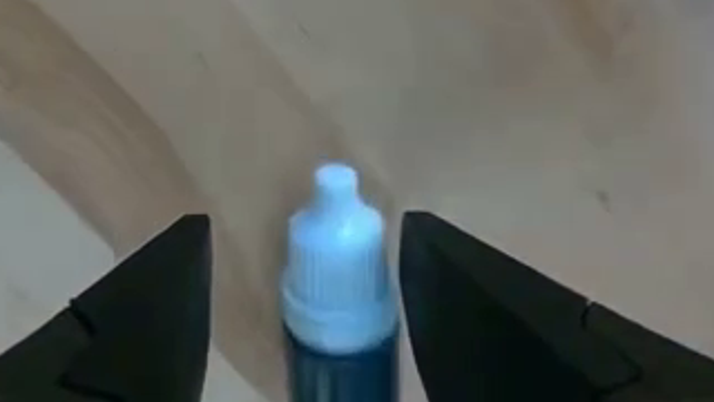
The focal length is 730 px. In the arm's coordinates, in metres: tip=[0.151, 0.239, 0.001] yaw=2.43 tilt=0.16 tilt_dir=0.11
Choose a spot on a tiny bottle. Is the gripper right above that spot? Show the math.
Tiny bottle: pixel (340, 331)
Going straight down, the gripper lands at: (324, 251)
Offset right in the picture ≈ 0.003 m
Offset up in the picture ≈ -0.012 m
Picture right, in the arm's axes = (cos(yaw), sin(yaw)) = (cos(2.43), sin(2.43)) = (-0.757, 0.653)
Picture up, in the arm's axes = (-sin(yaw), cos(yaw)) = (-0.653, -0.757)
Move = offset right * picture right + offset up * picture up = 0.003 * (-0.757, 0.653) + (-0.012) * (-0.653, -0.757) = (0.006, 0.011) m
New position = tip + move = (0.151, 0.239) + (0.006, 0.011) = (0.157, 0.250) m
Length of the move = sqrt(0.006^2 + 0.011^2) = 0.013 m
Lined up (within 0.02 m)? 0.013 < 0.02, so yes
